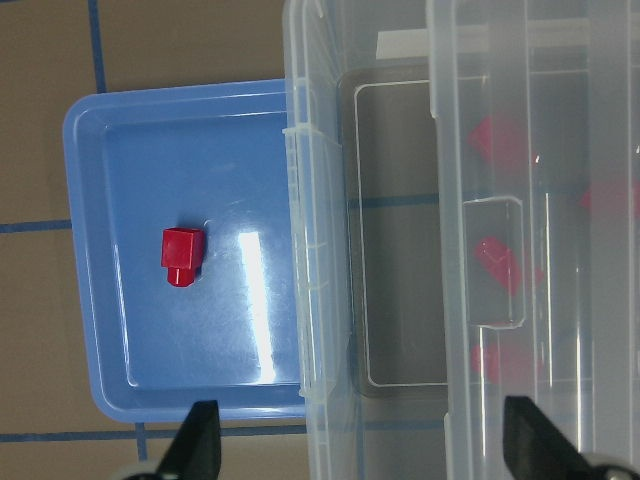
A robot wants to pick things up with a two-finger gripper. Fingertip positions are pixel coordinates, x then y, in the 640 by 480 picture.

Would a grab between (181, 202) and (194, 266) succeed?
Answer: No

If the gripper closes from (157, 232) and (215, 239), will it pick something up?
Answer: Yes

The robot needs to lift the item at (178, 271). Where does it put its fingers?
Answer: [[158, 252], [211, 259]]

